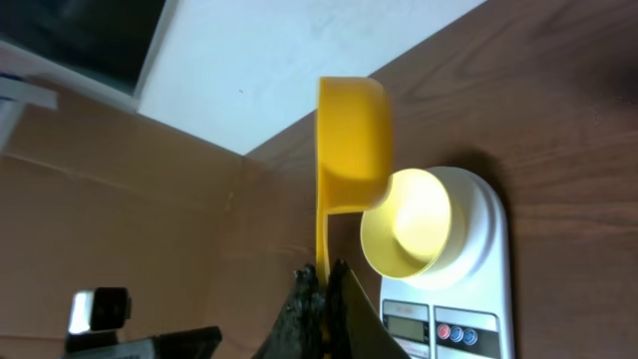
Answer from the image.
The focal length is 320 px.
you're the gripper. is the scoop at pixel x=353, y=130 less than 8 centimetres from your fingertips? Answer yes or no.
Yes.

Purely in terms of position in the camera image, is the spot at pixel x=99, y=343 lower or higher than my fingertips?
Lower.

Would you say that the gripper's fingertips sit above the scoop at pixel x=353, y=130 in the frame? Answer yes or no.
No.

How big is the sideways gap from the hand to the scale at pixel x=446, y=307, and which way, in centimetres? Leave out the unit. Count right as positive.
13.4

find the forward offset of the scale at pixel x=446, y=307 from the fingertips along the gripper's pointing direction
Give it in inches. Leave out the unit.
7.0

